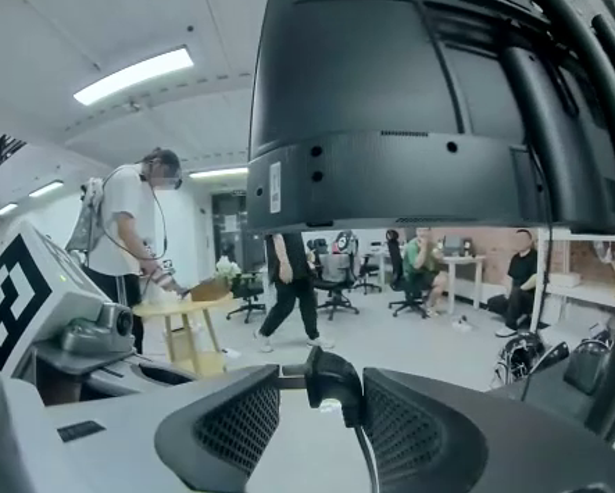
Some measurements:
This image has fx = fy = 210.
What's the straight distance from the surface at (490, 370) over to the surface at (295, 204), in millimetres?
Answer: 1871 mm
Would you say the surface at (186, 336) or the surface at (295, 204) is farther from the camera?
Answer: the surface at (186, 336)
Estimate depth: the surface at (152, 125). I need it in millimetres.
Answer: 2409 mm
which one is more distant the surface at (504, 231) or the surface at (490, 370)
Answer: the surface at (504, 231)
